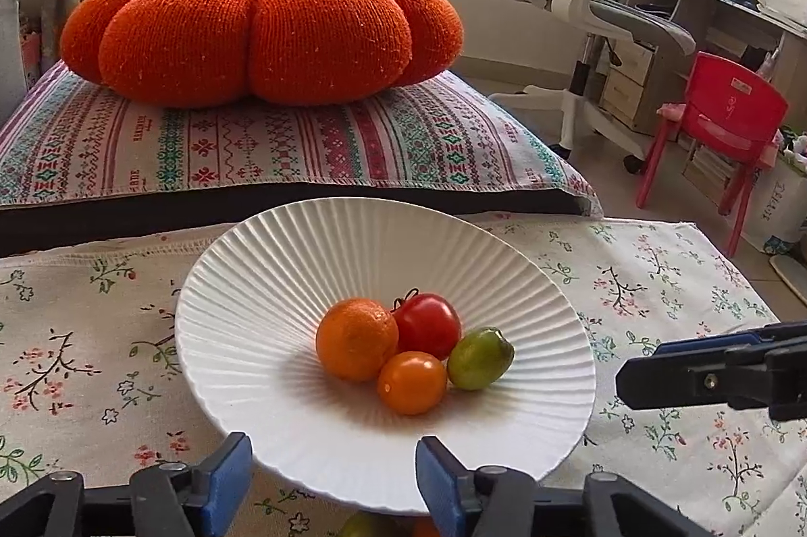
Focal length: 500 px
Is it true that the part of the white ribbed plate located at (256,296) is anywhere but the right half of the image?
Yes.
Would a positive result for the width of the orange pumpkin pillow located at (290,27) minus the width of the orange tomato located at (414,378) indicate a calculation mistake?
No.
